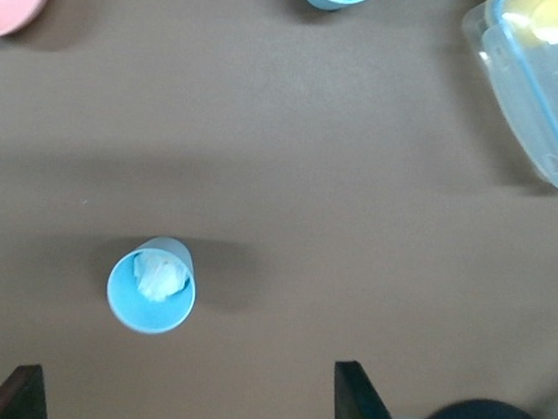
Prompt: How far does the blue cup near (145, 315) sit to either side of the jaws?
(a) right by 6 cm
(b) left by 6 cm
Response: b

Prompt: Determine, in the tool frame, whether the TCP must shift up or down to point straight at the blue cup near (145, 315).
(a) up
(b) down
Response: b

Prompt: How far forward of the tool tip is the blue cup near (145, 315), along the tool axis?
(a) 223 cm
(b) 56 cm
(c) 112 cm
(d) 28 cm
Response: d

